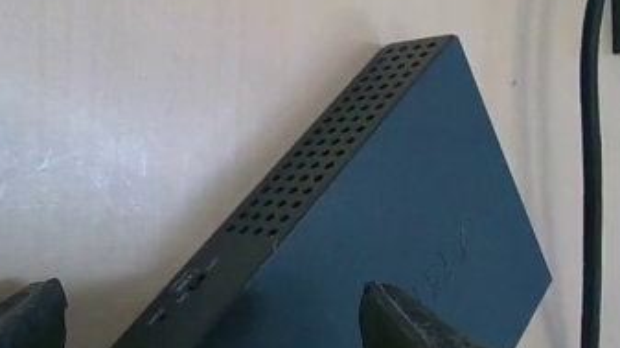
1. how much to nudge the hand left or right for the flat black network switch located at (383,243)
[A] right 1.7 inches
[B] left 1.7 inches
[A]
